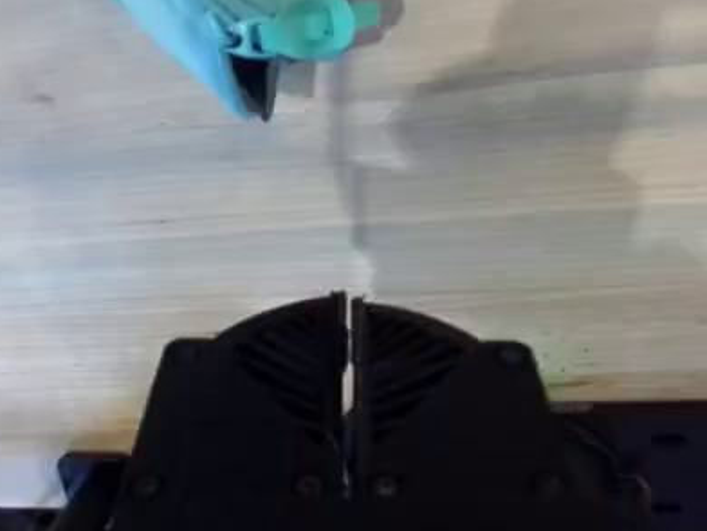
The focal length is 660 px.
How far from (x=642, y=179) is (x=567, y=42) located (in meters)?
0.066

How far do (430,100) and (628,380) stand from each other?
0.162m

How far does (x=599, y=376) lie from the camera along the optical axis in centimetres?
31.6

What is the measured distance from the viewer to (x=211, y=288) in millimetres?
324

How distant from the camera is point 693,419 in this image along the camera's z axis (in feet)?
1.019

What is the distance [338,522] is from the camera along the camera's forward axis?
102mm

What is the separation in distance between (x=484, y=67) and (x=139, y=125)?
15.3 cm

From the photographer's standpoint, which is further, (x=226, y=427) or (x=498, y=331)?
(x=498, y=331)

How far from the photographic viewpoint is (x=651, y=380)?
1.030 feet

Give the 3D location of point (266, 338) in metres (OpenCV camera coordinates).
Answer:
(-0.021, 0.017, 0.157)

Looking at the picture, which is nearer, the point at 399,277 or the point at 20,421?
the point at 399,277

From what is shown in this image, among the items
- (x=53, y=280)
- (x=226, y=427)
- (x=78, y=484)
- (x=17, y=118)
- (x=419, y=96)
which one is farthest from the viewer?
(x=78, y=484)

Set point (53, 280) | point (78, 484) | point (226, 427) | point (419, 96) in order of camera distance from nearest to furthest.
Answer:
point (226, 427), point (419, 96), point (53, 280), point (78, 484)

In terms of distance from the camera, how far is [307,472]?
0.113 metres

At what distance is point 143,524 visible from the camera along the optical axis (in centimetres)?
10.1

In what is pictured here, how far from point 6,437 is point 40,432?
23 mm

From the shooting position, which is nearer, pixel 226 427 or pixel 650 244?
pixel 226 427

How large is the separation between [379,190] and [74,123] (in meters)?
0.143

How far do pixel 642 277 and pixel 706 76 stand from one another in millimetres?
87

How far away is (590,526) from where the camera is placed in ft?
0.341

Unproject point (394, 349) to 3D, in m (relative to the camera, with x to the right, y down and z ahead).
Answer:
(0.009, 0.020, 0.155)

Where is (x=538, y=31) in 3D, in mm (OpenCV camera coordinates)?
(73, -93, 261)

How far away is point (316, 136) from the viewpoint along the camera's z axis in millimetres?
288
